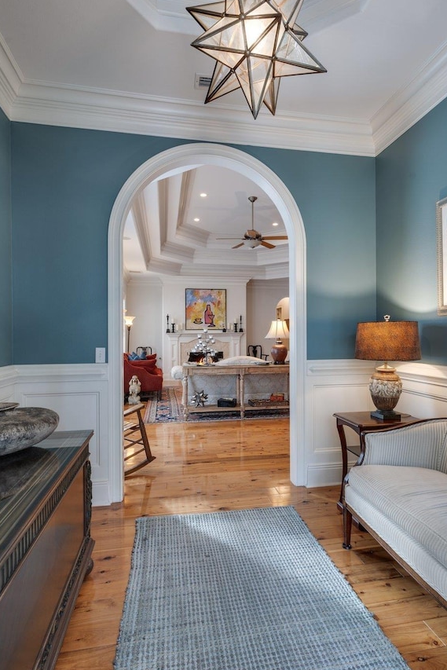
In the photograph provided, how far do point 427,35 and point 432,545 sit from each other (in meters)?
2.81

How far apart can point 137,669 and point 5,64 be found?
11.1 feet

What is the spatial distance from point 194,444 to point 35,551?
10.2 ft

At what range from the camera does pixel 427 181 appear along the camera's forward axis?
8.46 feet

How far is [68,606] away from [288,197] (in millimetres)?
3022

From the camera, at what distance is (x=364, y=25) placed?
6.98 ft

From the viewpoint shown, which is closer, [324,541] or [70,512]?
[70,512]

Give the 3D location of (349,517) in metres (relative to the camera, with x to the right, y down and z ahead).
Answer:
(0.75, 1.07, 2.11)

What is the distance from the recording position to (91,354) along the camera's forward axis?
2.80 meters

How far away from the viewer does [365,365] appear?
3.15 meters

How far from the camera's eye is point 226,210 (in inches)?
237

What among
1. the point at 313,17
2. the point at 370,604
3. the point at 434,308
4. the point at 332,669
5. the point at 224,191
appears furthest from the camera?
the point at 224,191

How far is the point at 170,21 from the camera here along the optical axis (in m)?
2.14

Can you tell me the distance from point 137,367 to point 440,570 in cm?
643

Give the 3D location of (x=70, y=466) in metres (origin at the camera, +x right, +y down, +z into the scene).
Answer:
(-0.62, 0.53, 1.48)

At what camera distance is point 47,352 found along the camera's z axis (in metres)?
2.74

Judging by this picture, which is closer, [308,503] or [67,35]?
[67,35]

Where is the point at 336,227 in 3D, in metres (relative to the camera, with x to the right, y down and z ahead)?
(1.00, -0.95, 3.17)

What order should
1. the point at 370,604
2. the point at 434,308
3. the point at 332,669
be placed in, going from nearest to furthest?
the point at 332,669, the point at 370,604, the point at 434,308

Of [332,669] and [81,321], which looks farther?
[81,321]

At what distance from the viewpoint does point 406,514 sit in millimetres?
1550

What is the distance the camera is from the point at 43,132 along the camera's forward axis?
2.75 m

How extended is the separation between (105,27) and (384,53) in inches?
69.4
